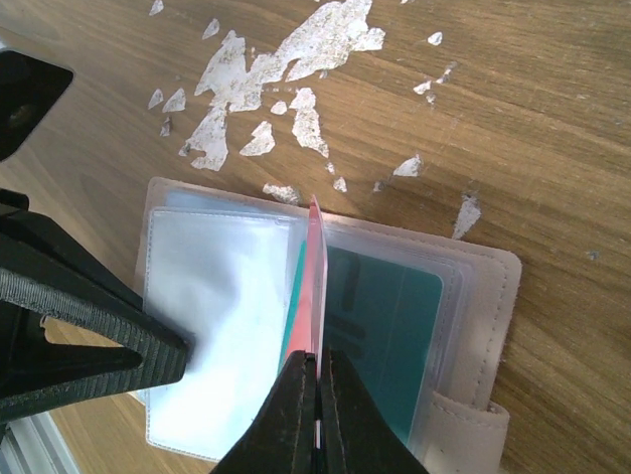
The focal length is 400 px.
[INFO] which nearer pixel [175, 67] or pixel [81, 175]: Pixel [175, 67]
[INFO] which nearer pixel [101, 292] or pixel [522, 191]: Pixel [522, 191]
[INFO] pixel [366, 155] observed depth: 13.5 cm
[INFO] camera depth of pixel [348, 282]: 12.9 cm
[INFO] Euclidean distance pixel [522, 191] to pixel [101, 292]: 13.7 cm
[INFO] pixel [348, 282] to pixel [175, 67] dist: 14.5 cm
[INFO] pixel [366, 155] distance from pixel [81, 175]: 19.1 cm
